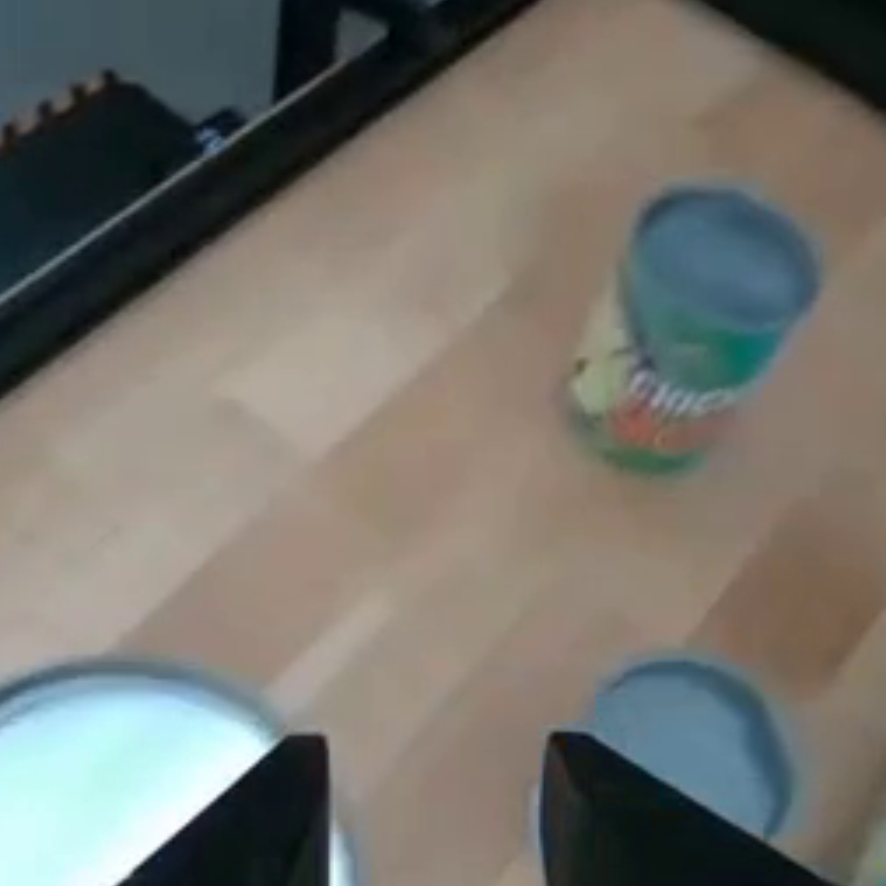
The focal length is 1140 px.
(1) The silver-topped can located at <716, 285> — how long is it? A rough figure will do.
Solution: 102 millimeters.
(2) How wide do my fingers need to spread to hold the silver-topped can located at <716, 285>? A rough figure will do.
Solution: 57 millimeters.
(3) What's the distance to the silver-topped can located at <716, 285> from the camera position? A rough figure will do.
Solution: 374 millimeters.
